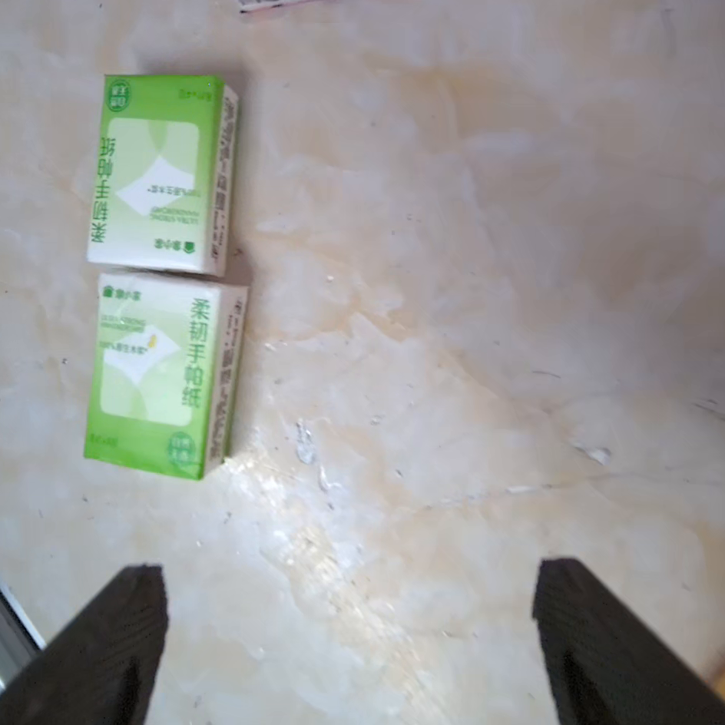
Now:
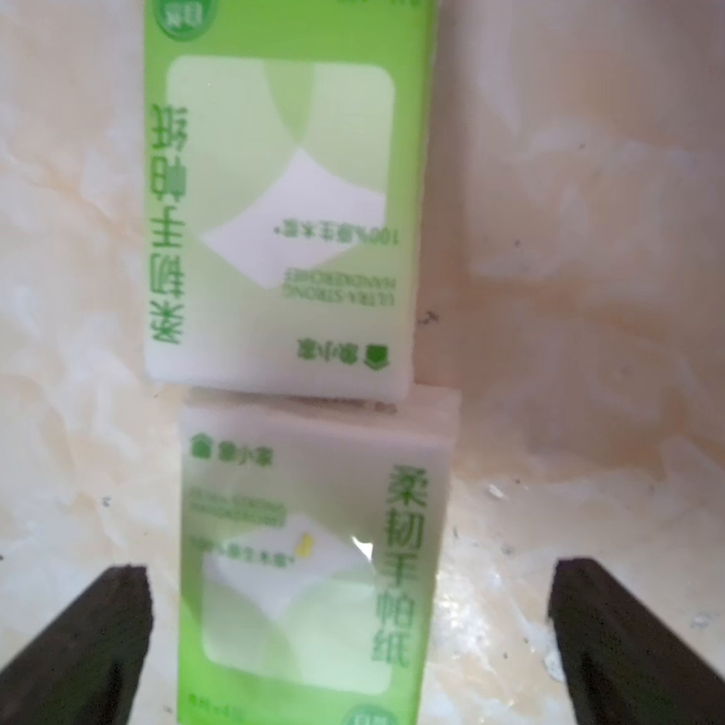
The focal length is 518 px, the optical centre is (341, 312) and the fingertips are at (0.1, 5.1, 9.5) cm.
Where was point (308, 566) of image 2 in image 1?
[153, 353]
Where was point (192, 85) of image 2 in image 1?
[118, 129]
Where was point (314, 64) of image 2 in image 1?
[168, 122]
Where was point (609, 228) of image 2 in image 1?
[320, 206]
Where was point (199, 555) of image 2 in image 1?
[102, 351]
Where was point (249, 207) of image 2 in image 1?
[137, 179]
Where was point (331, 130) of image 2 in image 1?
[173, 148]
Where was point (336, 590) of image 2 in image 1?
[165, 366]
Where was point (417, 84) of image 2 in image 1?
[209, 132]
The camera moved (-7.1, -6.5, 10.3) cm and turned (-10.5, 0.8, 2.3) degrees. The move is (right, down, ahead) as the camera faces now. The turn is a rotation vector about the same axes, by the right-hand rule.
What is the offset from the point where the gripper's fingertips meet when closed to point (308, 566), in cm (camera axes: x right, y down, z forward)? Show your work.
Match in image 1: (153, 353)
Lens distortion: small
With the camera's turn undone = (153, 353) rotated by (10.5, -0.8, -2.3) degrees = (144, 266)
Disparity in y = 266 - 566 = -300 px
Pixels from centre = 266 - 312 = -46 px
Depth = (focal length * move down - pixels from centre * move ahead) / disparity = (518 * (-6.5) - (-46) * 10.3) / (-300) = (-3367 - (-473.8)) / (-300) = -2893.2 / (-300) = 9.6 cm
Right of the camera ≈ -0.6 cm
Down from the camera ≈ 4.4 cm
From the fingertips = (right, down, depth) - fingertips = (-0.6, 4.4, 9.6) - (0.1, 5.1, 9.5) = (-0.7, -0.7, 0.1) cm
If I closed now, would that point be between the fingertips? yes
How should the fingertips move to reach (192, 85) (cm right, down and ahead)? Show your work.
Match in image 1: (118, 129)
Lens distortion: small
With the camera's turn undone = (118, 129) rotated by (10.5, -0.8, -2.3) degrees = (80, 22)
Disparity in x = 80 - 192 = -112 px
Pixels from centre = 80 - 341 = -261 px
Depth = (focal length * move right - pixels from centre * move ahead) / disparity = (518 * (-7.1) - (-261) * 10.3) / (-112) = (-3677.8 - (-2688.3)) / (-112) = -989.5 / (-112) = 8.8 cm
Right of the camera ≈ -2.6 cm
Down from the camera ≈ -3.6 cm
From the fingertips = (right, down, depth) - fingertips = (-2.6, -3.6, 8.8) - (0.1, 5.1, 9.5) = (-2.7, -8.7, -0.7) cm
If I closed now, would that point be between the fingertips? no
